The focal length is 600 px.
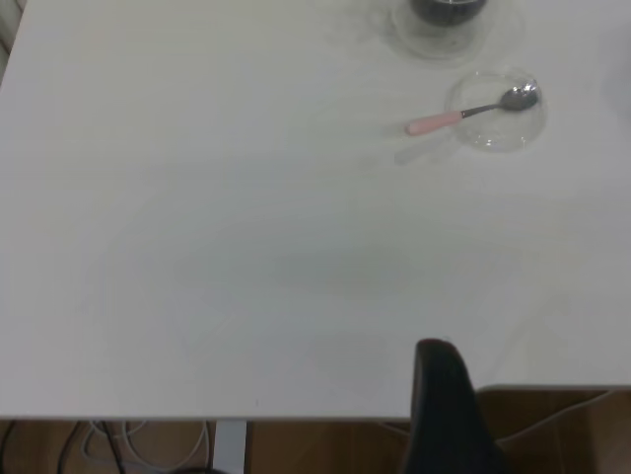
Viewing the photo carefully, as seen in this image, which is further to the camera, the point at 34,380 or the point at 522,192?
the point at 522,192

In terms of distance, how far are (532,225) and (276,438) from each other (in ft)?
3.121

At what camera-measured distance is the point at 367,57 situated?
1.930 feet

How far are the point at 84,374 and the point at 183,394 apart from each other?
79 mm

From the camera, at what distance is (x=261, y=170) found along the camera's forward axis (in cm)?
53.6

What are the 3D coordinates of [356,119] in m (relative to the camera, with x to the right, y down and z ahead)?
(0.032, -0.115, 0.557)

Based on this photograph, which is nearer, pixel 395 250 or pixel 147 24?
pixel 395 250

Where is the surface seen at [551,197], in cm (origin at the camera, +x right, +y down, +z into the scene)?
(19.5, -3.9, 51.8)

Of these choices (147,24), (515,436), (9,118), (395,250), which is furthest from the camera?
(515,436)

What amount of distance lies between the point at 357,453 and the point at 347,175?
2.995 feet

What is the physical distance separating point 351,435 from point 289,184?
0.910m

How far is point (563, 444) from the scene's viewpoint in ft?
4.325

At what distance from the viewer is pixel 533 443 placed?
4.338 feet

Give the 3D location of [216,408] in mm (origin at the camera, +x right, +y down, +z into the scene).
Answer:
(-79, 122, 451)

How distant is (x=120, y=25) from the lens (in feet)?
2.001

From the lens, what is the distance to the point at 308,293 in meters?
0.486

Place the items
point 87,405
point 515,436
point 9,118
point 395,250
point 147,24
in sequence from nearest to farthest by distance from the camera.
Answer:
1. point 87,405
2. point 395,250
3. point 9,118
4. point 147,24
5. point 515,436

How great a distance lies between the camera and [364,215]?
515 mm

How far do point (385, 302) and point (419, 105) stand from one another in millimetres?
198

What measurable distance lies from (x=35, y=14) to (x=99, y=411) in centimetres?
41.2

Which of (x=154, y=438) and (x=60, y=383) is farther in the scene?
(x=154, y=438)

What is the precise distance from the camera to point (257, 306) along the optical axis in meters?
0.483

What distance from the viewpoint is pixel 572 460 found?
51.29 inches
